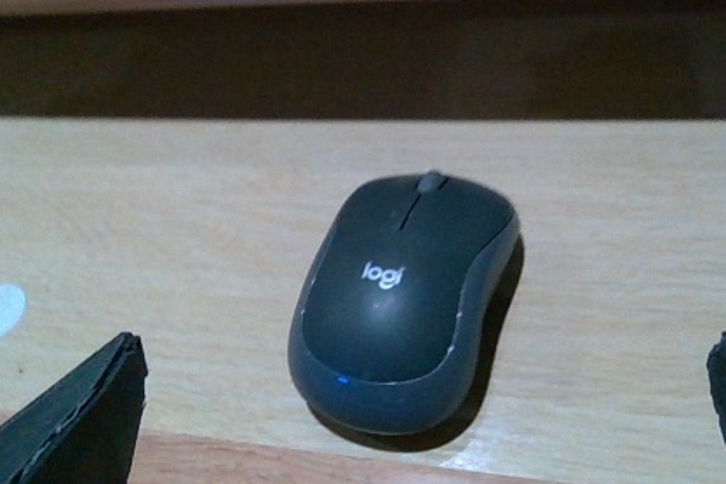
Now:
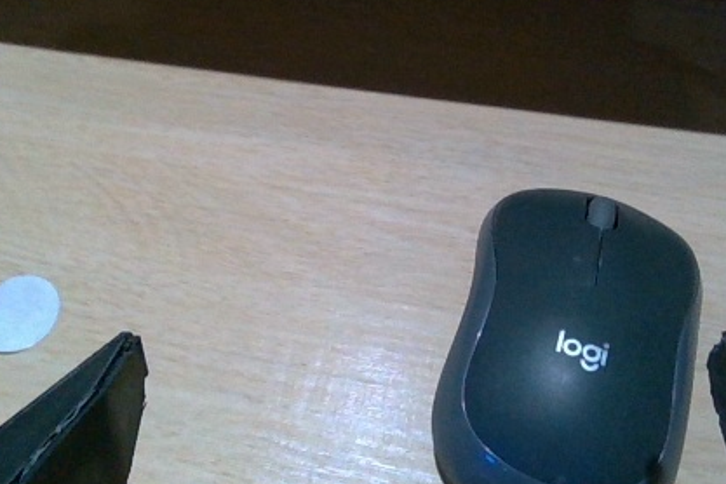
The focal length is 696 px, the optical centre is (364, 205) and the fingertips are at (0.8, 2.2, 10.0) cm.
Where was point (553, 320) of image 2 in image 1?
[364, 257]
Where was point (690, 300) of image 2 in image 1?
[495, 237]
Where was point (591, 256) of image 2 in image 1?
[404, 210]
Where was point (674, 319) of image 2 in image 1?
[470, 248]
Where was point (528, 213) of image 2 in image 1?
[367, 190]
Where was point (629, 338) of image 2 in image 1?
[421, 262]
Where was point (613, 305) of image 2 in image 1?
[412, 240]
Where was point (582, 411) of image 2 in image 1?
[383, 321]
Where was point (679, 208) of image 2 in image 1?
[528, 181]
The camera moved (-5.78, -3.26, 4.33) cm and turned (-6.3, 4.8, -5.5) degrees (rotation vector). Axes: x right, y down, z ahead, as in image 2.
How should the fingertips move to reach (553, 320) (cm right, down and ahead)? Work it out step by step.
Match in image 1: (364, 257)
Lens distortion: small
With the camera's turn undone = (364, 257) rotated by (6.3, -4.8, 5.5) degrees = (304, 177)
Parallax in x = 304 - 553 = -249 px
Pixels from centre = 304 - 364 = -60 px
Depth = (focal length × move right - pixels from centre × move ahead) / parallax = (696 × (-5.78) - (-60) × 4.33) / (-249) = (-4022.88 - (-259.8)) / (-249) = -3763.08 / (-249) = 15.1 cm
Right of the camera = (x - centre x) × depth / focal length = (553 - 364) × 15.1 / 696 = 4.1 cm
Down from the camera = (y - centre y) × depth / focal length = (320 - 205) × 15.1 / 696 = 2.5 cm
Offset = (right, down, depth) - fingertips = (4.1, 2.5, 15.1) - (0.8, 2.2, 10.0) = (3.3, 0.3, 5.1) cm
Would the fingertips close on that exact spot? no
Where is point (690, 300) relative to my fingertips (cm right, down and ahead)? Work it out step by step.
Match in image 1: (495, 237)
Lens distortion: small
With the camera's turn undone = (495, 237) rotated by (6.3, -4.8, 5.5) degrees = (436, 170)
Parallax in x = 436 - 690 = -254 px
Pixels from centre = 436 - 364 = 72 px
Depth = (focal length × move right - pixels from centre × move ahead) / parallax = (696 × (-5.78) - 72 × 4.33) / (-254) = (-4022.88 - 311.76) / (-254) = -4334.64 / (-254) = 17.1 cm
Right of the camera = (x - centre x) × depth / focal length = (690 - 364) × 17.1 / 696 = 8.0 cm
Down from the camera = (y - centre y) × depth / focal length = (300 - 205) × 17.1 / 696 = 2.3 cm
Offset = (right, down, depth) - fingertips = (8.0, 2.3, 17.1) - (0.8, 2.2, 10.0) = (7.2, 0.1, 7.1) cm
Would the fingertips close on that exact spot? no
